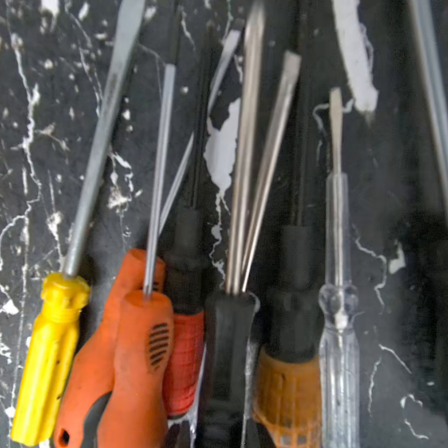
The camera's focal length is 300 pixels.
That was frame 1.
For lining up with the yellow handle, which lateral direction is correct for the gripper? left
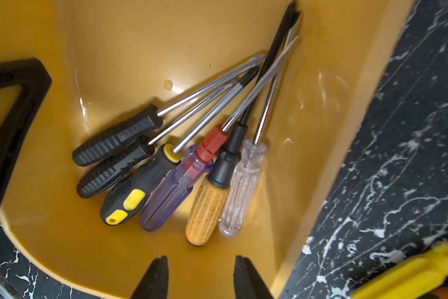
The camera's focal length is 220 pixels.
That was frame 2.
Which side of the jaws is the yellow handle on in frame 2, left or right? right
